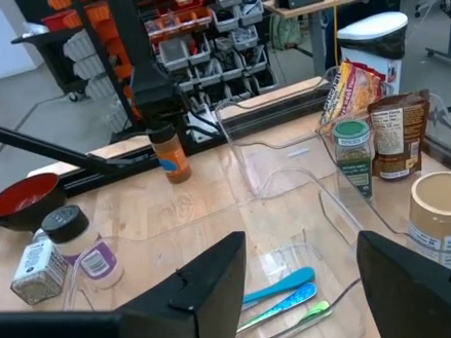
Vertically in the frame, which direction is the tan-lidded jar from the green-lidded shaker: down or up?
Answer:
down
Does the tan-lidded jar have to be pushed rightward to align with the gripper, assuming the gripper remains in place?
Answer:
Nope.
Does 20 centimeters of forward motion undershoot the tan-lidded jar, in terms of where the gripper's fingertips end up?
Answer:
Nope.
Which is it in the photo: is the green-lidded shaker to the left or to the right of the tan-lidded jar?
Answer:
left
